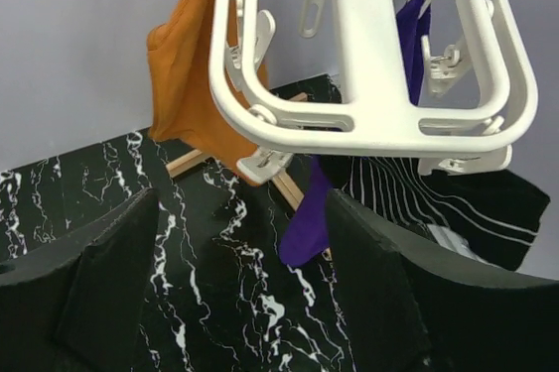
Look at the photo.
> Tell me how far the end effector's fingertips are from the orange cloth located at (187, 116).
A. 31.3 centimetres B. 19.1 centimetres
B.
